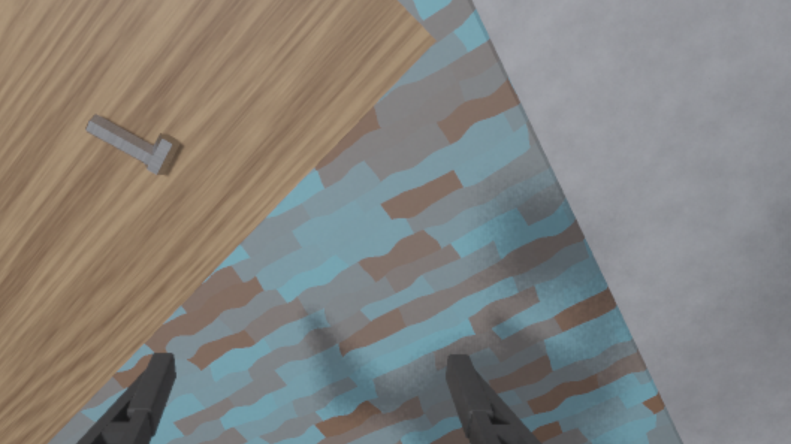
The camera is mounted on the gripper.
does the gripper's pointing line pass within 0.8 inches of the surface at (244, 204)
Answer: Nope.
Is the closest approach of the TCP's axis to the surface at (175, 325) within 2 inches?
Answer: Nope.
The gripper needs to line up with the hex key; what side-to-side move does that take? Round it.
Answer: 3 inches left.
